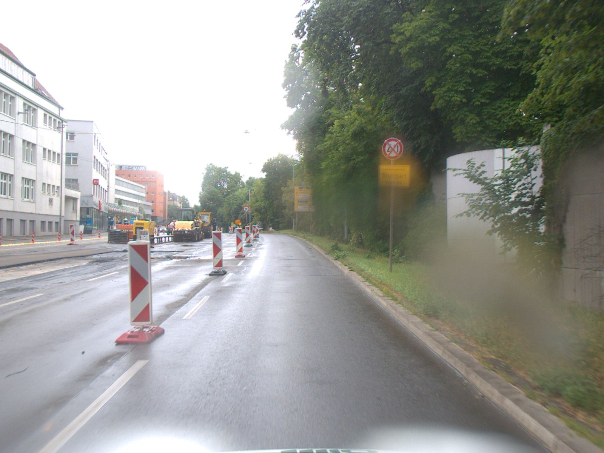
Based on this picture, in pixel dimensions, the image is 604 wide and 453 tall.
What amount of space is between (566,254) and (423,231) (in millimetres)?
11225

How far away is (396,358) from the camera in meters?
7.02

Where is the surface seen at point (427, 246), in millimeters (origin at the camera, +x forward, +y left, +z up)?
(24651, -5089, -774)

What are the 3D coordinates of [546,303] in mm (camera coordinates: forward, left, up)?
(11838, -4726, -1419)

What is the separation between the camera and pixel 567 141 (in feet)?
43.3

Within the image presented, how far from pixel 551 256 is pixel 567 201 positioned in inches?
49.8

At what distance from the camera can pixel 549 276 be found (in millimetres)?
13950

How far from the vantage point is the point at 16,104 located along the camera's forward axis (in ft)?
199

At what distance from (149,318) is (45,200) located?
66.6 meters

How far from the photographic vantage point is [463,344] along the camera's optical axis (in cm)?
734

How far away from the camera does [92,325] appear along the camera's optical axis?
917cm

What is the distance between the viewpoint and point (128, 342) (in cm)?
787

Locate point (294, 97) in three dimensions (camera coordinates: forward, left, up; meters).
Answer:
(67.57, 0.84, 13.59)

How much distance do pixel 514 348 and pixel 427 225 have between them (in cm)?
1850

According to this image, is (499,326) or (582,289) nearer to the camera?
(499,326)

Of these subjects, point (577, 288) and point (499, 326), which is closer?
point (499, 326)

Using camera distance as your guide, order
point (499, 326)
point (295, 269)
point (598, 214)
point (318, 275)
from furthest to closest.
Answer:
point (295, 269) → point (318, 275) → point (598, 214) → point (499, 326)

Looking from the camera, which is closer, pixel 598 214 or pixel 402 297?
pixel 402 297

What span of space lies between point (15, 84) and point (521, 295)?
199ft

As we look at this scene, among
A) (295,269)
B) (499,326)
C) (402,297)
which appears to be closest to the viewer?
(499,326)

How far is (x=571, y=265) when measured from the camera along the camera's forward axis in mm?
13397

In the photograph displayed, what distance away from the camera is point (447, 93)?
72.6ft

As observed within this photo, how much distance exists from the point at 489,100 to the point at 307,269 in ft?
29.9
